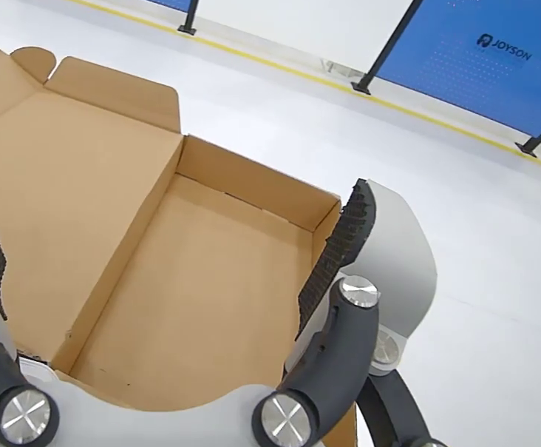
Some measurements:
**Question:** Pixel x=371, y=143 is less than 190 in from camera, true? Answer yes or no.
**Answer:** Yes

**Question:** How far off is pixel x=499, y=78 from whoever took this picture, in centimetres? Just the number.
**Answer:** 275.4

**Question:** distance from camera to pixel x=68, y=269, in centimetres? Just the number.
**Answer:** 26.1

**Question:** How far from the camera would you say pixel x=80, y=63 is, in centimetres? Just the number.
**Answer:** 39.3

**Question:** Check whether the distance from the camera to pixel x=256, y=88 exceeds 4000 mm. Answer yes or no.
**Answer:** No

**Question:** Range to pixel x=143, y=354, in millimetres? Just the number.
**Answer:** 309

